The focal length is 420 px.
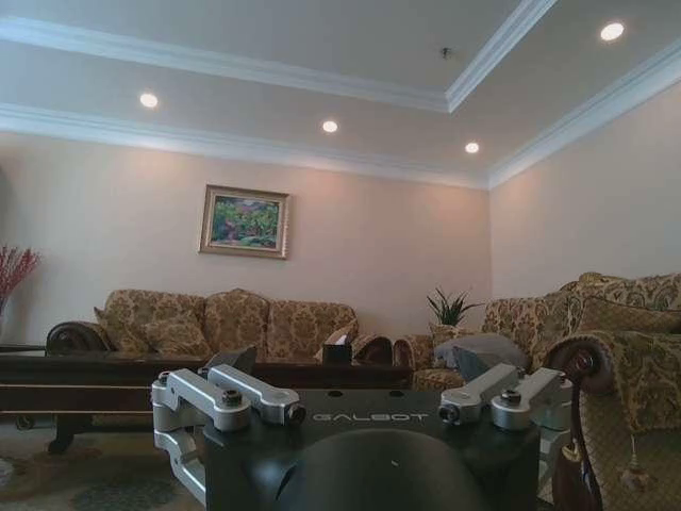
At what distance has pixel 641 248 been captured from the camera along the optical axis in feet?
9.073

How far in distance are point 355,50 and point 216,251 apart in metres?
2.064

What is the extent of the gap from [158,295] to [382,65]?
251.6 centimetres

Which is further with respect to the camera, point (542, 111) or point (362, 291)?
point (362, 291)

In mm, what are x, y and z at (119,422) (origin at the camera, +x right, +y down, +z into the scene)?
(-1293, 984, 2486)

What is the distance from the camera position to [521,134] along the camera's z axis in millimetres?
3794

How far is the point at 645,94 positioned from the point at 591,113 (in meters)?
0.446

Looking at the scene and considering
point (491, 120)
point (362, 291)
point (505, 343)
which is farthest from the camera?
point (362, 291)

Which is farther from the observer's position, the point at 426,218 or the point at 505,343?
the point at 426,218

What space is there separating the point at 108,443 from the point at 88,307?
1.545 m

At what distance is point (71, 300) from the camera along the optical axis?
3.455m

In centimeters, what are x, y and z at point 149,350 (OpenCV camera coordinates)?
(-127.1, 63.2, 284.7)

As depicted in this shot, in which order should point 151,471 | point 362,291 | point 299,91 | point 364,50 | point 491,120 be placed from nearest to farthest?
point 151,471 < point 364,50 < point 299,91 < point 491,120 < point 362,291

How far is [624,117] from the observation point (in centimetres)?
299.6

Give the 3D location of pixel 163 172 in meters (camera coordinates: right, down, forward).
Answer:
(-1.582, -0.794, 3.831)

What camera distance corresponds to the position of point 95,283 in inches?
138.63

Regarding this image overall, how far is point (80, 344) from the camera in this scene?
2.565m

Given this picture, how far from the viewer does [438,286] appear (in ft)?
13.853

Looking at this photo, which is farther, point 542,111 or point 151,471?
point 542,111

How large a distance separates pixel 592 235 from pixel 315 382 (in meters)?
2.635

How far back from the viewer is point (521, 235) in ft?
13.073

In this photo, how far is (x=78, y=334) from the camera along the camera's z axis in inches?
102.73

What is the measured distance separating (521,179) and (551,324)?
2.112 m
